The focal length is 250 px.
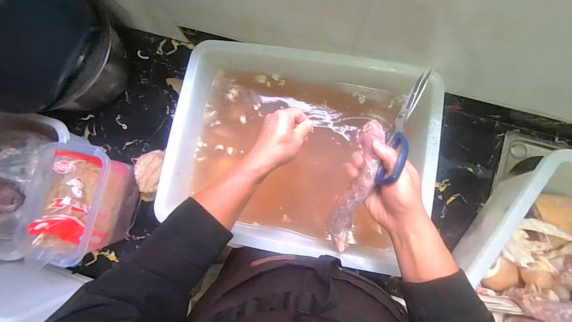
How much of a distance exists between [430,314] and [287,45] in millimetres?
537

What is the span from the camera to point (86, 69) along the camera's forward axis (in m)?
0.51

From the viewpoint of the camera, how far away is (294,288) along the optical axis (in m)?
0.29

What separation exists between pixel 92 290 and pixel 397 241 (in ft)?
1.15

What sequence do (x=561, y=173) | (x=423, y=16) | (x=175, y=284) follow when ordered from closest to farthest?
(x=175, y=284)
(x=423, y=16)
(x=561, y=173)

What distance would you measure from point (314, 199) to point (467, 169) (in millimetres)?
371

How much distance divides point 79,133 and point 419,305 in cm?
78.0

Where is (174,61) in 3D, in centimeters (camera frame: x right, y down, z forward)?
(-28.6, -25.5, 63.4)

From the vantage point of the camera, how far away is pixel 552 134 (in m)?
0.56

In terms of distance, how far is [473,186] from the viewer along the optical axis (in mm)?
567

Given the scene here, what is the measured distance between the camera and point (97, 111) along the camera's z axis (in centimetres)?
61.8

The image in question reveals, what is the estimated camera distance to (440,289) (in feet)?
0.97

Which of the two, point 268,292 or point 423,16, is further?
point 423,16

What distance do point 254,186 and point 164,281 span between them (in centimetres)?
15.7

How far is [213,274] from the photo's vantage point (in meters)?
0.33

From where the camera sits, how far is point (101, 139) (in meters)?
0.62

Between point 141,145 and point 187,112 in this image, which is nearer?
point 187,112

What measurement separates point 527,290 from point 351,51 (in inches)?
21.09

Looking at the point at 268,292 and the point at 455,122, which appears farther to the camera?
the point at 455,122

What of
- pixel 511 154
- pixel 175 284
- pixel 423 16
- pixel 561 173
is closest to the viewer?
pixel 175 284

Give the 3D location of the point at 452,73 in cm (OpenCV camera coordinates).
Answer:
(31.7, -16.7, 46.9)

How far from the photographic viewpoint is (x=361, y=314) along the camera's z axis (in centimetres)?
27.9

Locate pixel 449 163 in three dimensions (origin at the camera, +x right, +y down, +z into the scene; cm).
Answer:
(39.0, 0.7, 58.9)
